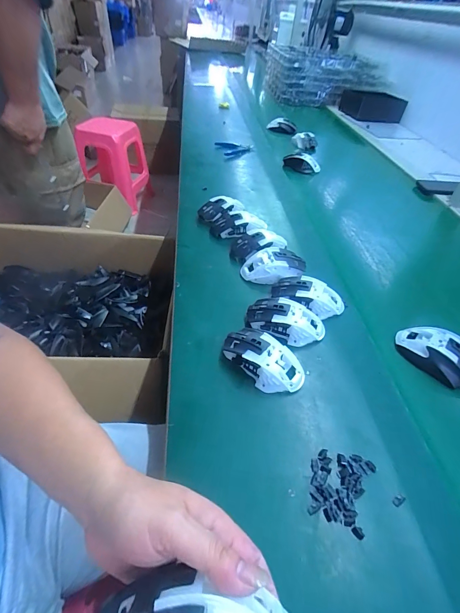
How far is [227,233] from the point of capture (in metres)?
0.635

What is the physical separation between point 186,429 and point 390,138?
1319 millimetres

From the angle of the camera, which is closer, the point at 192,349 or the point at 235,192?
the point at 192,349

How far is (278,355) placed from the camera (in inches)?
16.00

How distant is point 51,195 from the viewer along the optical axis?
3.188 ft

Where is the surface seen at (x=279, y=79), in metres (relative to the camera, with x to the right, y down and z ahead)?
(0.253, -1.158, 1.581)

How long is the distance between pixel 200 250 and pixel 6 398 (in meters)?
0.414

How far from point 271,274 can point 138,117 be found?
247.1cm

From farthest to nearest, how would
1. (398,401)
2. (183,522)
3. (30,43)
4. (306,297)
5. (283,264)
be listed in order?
(30,43) → (283,264) → (306,297) → (398,401) → (183,522)

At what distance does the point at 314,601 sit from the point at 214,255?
1.652 ft

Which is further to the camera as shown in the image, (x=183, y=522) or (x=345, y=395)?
(x=345, y=395)

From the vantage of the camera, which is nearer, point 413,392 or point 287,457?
point 287,457

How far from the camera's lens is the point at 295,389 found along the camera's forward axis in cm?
39.9

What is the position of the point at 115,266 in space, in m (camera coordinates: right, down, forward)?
(-0.307, -0.107, 0.833)

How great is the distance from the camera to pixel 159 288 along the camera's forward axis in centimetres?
80.2

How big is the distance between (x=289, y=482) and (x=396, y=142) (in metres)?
1.320

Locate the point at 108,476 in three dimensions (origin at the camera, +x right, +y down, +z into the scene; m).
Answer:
(-0.092, 0.130, 0.236)

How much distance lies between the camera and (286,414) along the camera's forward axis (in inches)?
15.03

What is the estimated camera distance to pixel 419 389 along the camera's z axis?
41.9cm

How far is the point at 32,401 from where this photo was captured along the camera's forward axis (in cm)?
28.5

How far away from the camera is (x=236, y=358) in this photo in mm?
414

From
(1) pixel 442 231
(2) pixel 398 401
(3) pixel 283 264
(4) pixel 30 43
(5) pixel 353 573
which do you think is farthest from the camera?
(1) pixel 442 231

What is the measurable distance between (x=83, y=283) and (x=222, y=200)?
1.348ft
